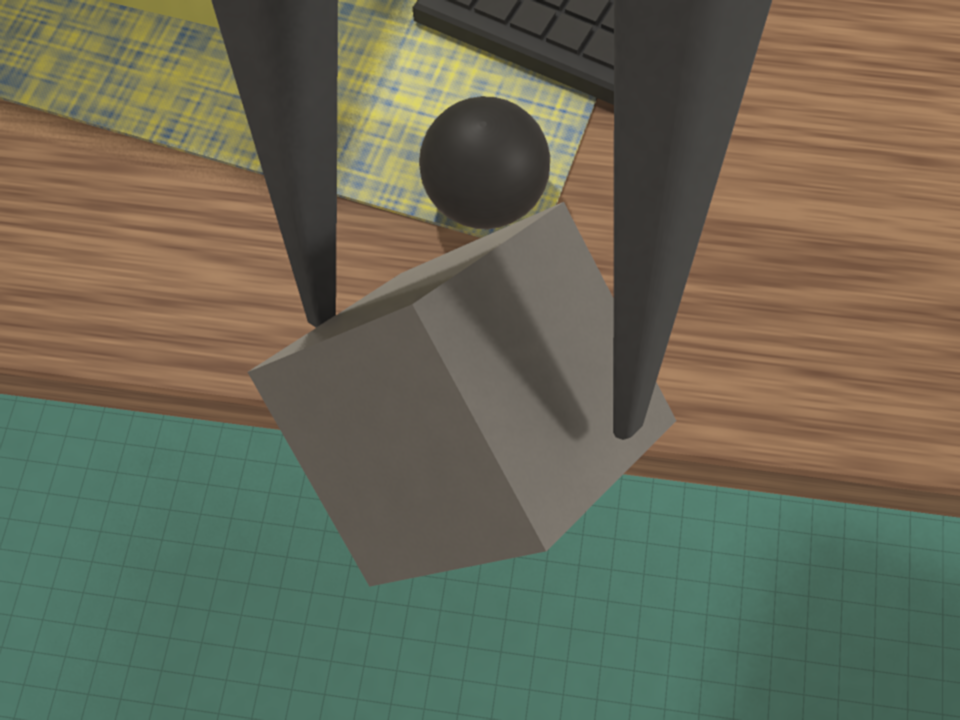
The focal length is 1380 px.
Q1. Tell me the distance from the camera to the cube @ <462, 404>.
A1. about 24.1 centimeters

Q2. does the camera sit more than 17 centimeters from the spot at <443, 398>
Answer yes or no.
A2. yes

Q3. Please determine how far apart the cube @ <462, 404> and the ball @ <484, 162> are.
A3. about 33.7 centimeters

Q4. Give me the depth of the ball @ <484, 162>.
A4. about 56.5 centimeters

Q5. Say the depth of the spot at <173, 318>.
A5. about 59.9 centimeters

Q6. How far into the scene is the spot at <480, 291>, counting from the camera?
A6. about 25.0 centimeters

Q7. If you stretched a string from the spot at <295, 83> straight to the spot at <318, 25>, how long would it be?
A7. about 1.2 centimeters

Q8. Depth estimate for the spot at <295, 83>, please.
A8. about 25.8 centimeters

